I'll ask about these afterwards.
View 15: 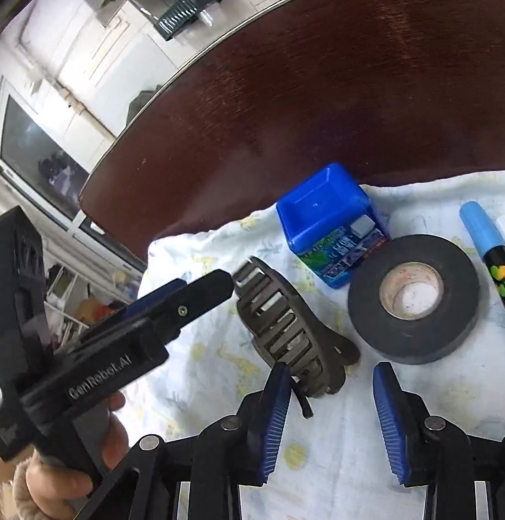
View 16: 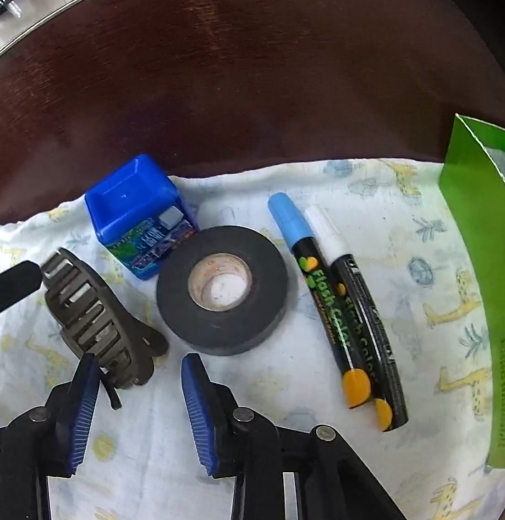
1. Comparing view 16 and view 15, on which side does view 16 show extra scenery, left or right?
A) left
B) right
B
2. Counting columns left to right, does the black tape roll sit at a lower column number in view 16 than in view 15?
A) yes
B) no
A
